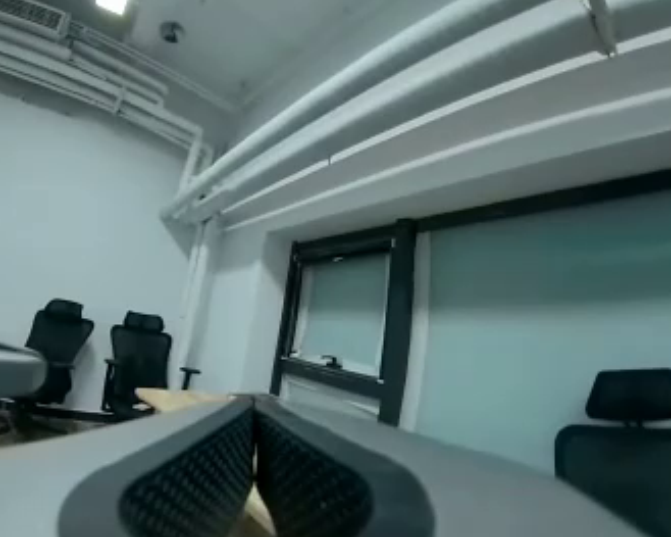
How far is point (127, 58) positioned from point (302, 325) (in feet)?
8.868

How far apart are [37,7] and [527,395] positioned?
371.2 cm

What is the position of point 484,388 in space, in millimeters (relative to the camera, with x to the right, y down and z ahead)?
(670, 527, 1311)

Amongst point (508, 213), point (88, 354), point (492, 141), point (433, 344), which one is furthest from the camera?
point (88, 354)

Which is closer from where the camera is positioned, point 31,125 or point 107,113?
point 31,125

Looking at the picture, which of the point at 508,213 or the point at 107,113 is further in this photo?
the point at 107,113

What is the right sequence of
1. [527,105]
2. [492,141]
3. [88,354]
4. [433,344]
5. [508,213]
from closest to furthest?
[527,105] → [492,141] → [508,213] → [433,344] → [88,354]

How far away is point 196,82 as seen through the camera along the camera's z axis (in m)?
2.421

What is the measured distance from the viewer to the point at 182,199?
2.089 m

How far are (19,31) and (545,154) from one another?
10.910 ft

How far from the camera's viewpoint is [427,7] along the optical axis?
1404mm

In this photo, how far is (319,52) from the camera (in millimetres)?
2018

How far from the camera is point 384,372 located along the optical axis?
1.561 m

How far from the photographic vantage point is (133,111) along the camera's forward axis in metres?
2.033

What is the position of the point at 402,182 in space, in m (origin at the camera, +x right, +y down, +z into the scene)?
(0.324, -0.398, 1.435)

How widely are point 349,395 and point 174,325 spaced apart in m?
1.733

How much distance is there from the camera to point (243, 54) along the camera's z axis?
2140 millimetres

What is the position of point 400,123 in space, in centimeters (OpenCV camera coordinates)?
(28.2, -58.3, 119.9)

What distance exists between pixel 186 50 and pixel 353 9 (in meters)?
1.429

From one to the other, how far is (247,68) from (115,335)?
250.1 centimetres

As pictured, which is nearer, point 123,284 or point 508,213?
point 508,213

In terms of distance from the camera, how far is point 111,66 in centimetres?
180.7

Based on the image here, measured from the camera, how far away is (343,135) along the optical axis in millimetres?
1318
